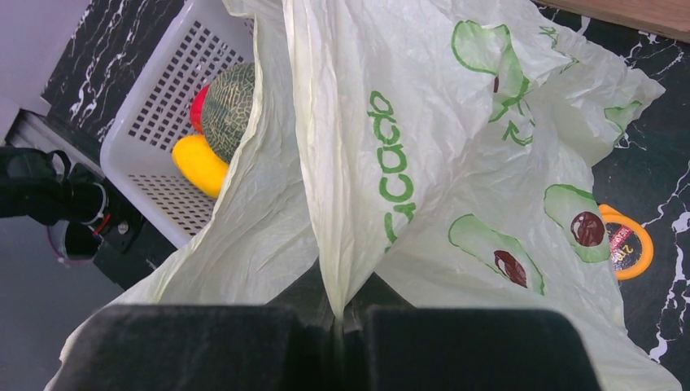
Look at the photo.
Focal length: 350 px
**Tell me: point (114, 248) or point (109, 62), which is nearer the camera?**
Point (114, 248)

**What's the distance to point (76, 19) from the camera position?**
Roughly 67.7 cm

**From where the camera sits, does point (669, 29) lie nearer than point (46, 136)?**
Yes

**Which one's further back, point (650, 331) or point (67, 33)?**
Point (67, 33)

